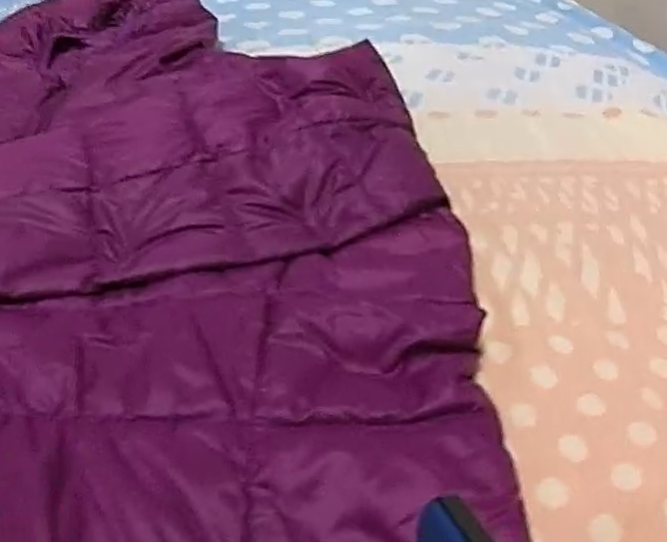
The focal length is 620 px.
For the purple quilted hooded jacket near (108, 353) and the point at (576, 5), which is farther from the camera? the point at (576, 5)
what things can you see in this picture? a purple quilted jacket, a patterned bedspread, and a dark blue and black tip at the bottom edge
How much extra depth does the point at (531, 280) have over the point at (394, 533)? Around 9.5 centimetres, I think.
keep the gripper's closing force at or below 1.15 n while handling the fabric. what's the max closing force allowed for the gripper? 1.15 n
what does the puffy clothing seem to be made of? shiny quilted nylon-like fabric
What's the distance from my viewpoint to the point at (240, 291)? 21.5 centimetres or so.
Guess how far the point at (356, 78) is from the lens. Around 35.1 centimetres.
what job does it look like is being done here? it looks like a garment laid out flat is being handled, maybe to fold it.
